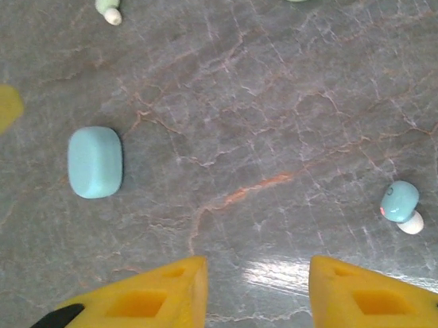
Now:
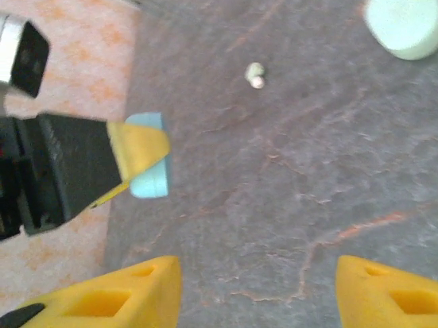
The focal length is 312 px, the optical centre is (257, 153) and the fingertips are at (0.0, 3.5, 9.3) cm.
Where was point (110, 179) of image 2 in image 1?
out of view
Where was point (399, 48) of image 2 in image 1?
out of view
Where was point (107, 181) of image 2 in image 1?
out of view
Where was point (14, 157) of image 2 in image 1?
out of view
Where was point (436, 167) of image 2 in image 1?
[320, 125]
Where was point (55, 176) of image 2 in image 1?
out of view
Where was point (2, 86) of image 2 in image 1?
out of view
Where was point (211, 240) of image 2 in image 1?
[81, 214]
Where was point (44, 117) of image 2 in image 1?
out of view
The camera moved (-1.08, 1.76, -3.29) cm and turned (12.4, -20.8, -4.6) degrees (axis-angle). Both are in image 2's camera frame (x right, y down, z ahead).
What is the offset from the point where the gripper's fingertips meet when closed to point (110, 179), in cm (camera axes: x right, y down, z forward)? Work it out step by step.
Same point in image 1: out of view, so can't triangulate
Depth by eye ≈ 17.5 cm
Right of the camera = (x - centre x) × depth / focal length = (110 - 257) × 17.5 / 312 = -8.2 cm
Down from the camera = (y - centre y) × depth / focal length = (179 - 153) × 17.5 / 312 = 1.5 cm
Offset = (right, down, depth) - fingertips = (-8.2, 1.5, 17.5) - (0.0, 3.5, 9.3) = (-8.2, -2.0, 8.2) cm
Is that point where the fingertips would close? no
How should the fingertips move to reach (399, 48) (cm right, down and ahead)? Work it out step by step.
Same point in image 1: out of view, so can't triangulate
Depth by eye ≈ 19.5 cm
Right of the camera ≈ 9.0 cm
Down from the camera ≈ -6.7 cm
Offset = (right, down, depth) - fingertips = (9.0, -6.7, 19.5) - (0.0, 3.5, 9.3) = (9.0, -10.2, 10.2) cm
Is that point where the fingertips would close? no
